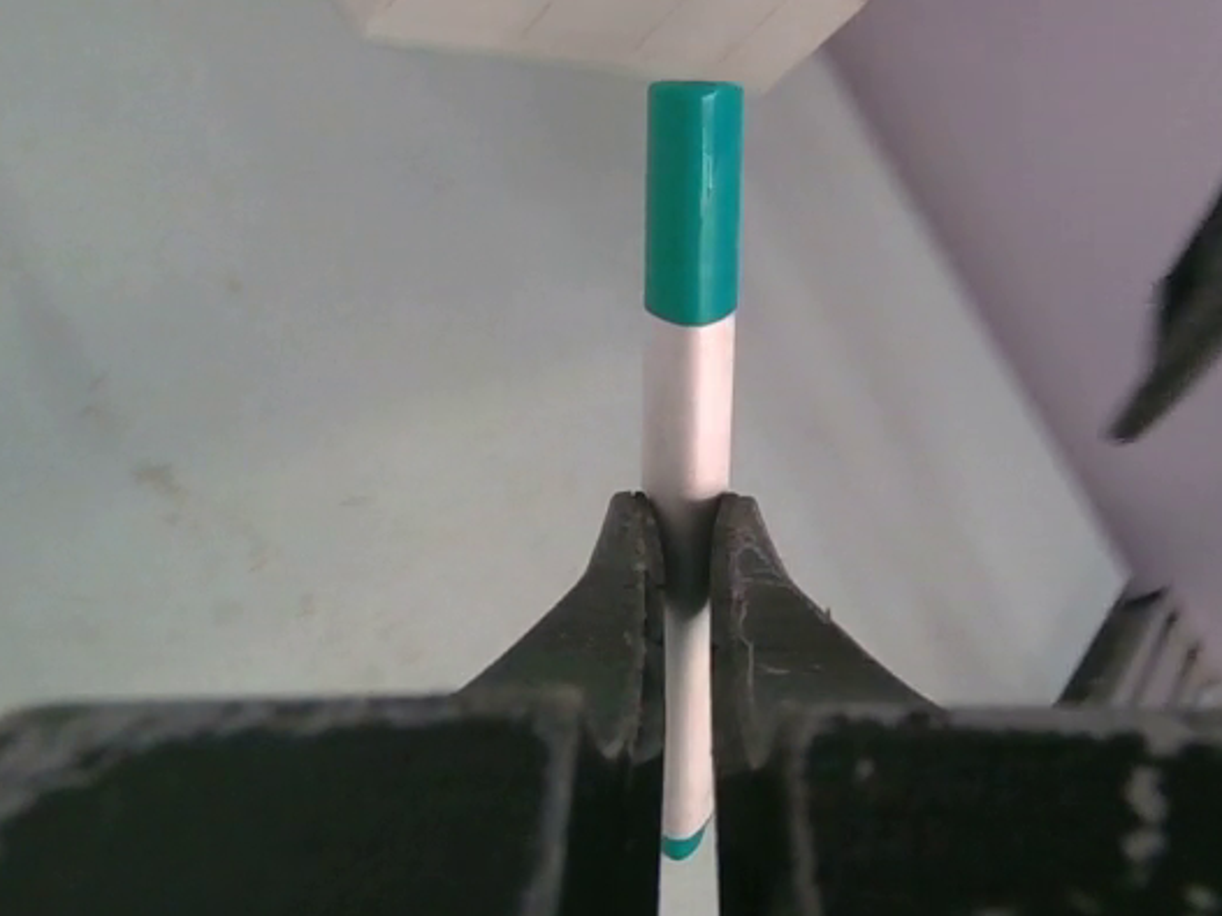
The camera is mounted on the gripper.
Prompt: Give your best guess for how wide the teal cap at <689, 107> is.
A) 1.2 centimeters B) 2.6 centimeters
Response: A

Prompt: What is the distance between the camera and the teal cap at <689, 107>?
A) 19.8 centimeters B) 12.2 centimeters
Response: B

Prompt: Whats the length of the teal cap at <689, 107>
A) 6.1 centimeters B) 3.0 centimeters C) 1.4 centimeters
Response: B

